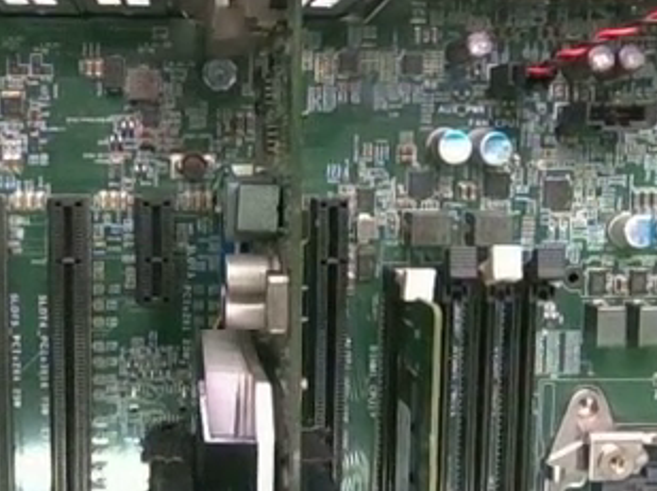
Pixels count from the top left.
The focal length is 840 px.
**Question:** how far is the gpu at (239, 481) from the point at (328, 330) in real life
Give it in centimetres.
**Answer:** 8.5

**Question:** If I drew a straight line from the motherboard at (64, 130) to the point at (139, 103), how long would it be in centimetres?
**Answer:** 1.9

**Question:** which of the motherboard at (64, 130) and the gpu at (239, 481) does the camera see from farther away
**Answer:** motherboard

**Question:** What's the distance from my viewpoint to the point at (388, 390) in centimetres?
**Answer:** 21.1

**Question:** Let me know the depth of the point at (139, 103). Give it in centimetres.
**Answer:** 19.4

**Question:** i need the depth for the point at (532, 107)
Give it in centimetres.
**Answer:** 21.2

**Question:** I'd like the distance from the camera to the point at (285, 332). Give it in centimetres.
**Answer:** 13.1

**Question:** How far is the point at (511, 94) from where the picture was taken in centimetres?
**Answer:** 21.0

